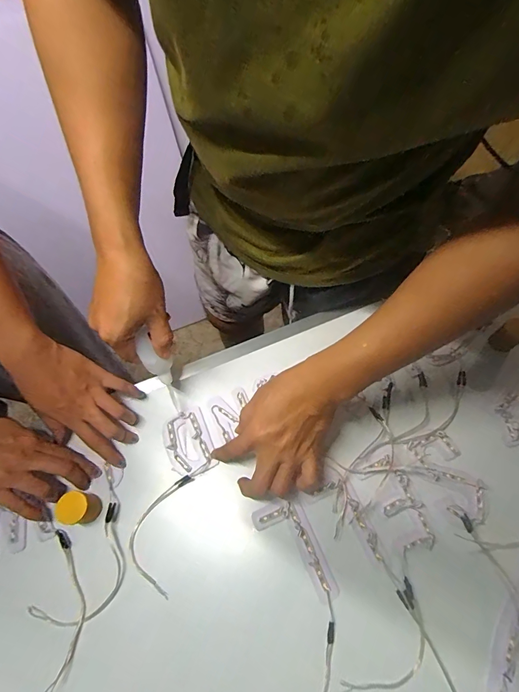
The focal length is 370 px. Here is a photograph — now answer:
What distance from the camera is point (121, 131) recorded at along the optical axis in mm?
351

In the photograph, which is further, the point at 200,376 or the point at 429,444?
the point at 200,376

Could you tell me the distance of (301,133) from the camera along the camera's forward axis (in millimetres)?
257

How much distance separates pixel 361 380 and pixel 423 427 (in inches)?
6.26

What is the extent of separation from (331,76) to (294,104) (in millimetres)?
31

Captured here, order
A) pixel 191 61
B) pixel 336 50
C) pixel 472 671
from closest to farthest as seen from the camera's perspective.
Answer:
pixel 336 50 < pixel 191 61 < pixel 472 671

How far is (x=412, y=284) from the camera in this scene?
0.355m

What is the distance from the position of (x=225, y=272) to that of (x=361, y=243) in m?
0.224

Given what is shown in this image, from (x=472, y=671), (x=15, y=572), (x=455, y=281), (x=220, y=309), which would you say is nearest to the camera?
(x=455, y=281)

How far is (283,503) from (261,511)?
27 mm

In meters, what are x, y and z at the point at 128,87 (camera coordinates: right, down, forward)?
(-0.120, -0.237, 0.343)

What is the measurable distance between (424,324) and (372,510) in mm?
231

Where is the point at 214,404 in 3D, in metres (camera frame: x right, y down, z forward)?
(-0.059, 0.077, 0.495)

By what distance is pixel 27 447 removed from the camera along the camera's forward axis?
40.4 cm

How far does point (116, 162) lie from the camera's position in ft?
1.152

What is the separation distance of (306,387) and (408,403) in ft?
0.581

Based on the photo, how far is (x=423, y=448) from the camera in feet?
1.514

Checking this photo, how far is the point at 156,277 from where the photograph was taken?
1.275 ft

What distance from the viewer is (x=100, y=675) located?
0.375m

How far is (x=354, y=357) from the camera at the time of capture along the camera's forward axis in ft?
1.226

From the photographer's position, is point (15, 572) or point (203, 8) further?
point (15, 572)

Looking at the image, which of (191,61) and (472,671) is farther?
(472,671)

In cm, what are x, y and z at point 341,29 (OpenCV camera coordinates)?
(4.4, -17.1, 20.2)
